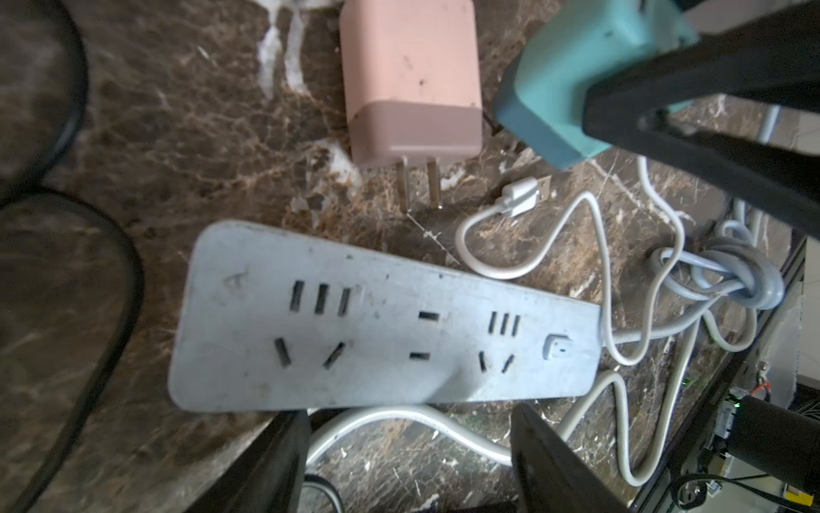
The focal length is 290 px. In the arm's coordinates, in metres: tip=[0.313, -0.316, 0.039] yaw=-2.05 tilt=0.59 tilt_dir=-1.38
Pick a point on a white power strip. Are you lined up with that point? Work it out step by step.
White power strip: at (314, 323)
Going straight down, the gripper lands at: (375, 379)
Gap right in the image ≈ -0.028 m
Gap up in the image ≈ 0.036 m
Image right, in the arm's axes = (cos(yaw), sin(yaw)) = (cos(-2.05), sin(-2.05)) = (-0.461, -0.887)
Image up, in the arm's axes = (-sin(yaw), cos(yaw)) = (0.887, -0.461)
Move = gap right * image right + gap up * image up = -0.028 * (-0.461, -0.887) + 0.036 * (0.887, -0.461) = (0.045, 0.008) m
New position = tip + move = (0.313, -0.316) + (0.045, 0.008) = (0.358, -0.308) m
Distance to move = sqrt(0.045^2 + 0.008^2) = 0.046 m
Lined up (within 0.02 m)? 0.046 >= 0.02, so no
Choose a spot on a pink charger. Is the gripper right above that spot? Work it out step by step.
Pink charger: at (408, 41)
Going straight down, the gripper lands at: (375, 379)
Gap right in the image ≈ 0.001 m
Gap up in the image ≈ 0.109 m
Image right, in the arm's axes = (cos(yaw), sin(yaw)) = (cos(-2.05), sin(-2.05)) = (-0.461, -0.887)
Image up, in the arm's axes = (-sin(yaw), cos(yaw)) = (0.887, -0.461)
Move = gap right * image right + gap up * image up = 0.001 * (-0.461, -0.887) + 0.109 * (0.887, -0.461) = (0.096, -0.051) m
New position = tip + move = (0.313, -0.316) + (0.096, -0.051) = (0.409, -0.367) m
Distance to move = sqrt(0.096^2 + (-0.051)^2) = 0.109 m
Lined up (within 0.02 m)? 0.109 >= 0.02, so no
